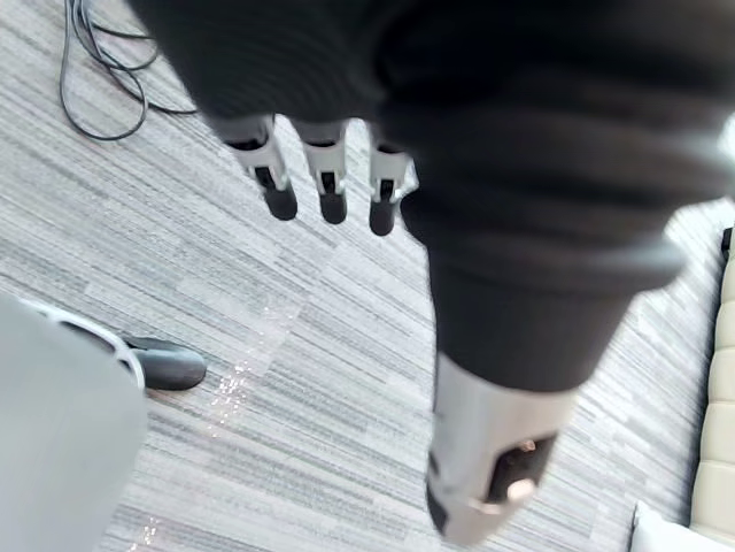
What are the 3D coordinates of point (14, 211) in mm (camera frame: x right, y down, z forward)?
(-457, -96, 432)

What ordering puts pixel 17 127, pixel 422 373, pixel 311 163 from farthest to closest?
pixel 422 373 → pixel 17 127 → pixel 311 163

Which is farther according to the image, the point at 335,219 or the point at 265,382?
the point at 265,382

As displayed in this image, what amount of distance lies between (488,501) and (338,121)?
0.080 metres

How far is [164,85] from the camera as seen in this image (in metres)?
0.497

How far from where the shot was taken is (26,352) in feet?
0.655

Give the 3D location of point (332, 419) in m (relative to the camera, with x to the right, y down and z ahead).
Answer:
(-0.073, 0.219, 0.572)

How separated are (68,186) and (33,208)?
48mm

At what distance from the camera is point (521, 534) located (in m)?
0.740

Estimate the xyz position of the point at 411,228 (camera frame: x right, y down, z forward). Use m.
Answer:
(0.005, -0.008, 0.049)

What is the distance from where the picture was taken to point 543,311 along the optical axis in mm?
43

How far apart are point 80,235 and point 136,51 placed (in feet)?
0.883

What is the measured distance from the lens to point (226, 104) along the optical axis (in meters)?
0.074

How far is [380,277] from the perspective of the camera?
63.1 cm

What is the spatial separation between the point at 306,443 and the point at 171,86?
0.571 metres

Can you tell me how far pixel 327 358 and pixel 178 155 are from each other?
381mm

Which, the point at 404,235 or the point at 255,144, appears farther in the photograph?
the point at 404,235

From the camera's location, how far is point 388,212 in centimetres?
17.3

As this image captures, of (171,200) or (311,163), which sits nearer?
(311,163)

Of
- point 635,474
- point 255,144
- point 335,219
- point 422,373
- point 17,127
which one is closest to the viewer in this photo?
point 255,144

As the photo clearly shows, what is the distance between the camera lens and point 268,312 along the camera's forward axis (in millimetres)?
545

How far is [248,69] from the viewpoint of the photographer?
0.064m

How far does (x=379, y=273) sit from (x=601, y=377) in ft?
2.153
